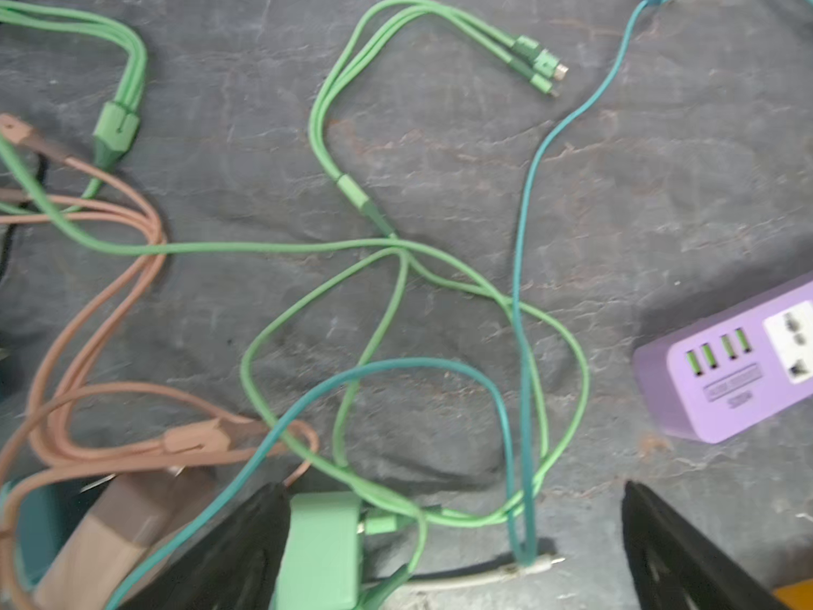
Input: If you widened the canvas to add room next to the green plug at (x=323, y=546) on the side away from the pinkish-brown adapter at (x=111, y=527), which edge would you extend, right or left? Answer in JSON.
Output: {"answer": "right"}
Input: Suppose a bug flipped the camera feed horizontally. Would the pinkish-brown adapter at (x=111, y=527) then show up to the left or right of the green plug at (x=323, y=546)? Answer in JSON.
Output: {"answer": "right"}
